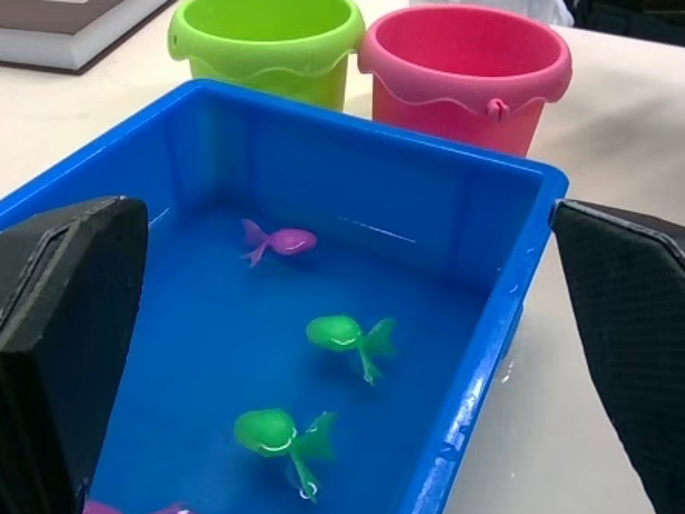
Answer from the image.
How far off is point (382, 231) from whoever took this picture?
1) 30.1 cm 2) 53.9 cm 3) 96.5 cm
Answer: 1
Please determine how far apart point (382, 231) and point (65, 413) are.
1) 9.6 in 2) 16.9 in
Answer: 1
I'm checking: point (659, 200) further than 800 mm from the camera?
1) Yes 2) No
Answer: 2
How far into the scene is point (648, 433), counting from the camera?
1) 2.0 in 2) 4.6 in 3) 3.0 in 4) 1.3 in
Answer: 3
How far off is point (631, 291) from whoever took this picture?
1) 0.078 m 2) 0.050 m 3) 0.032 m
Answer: 1
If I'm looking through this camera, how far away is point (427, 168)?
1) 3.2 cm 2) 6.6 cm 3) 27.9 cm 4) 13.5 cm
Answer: 3
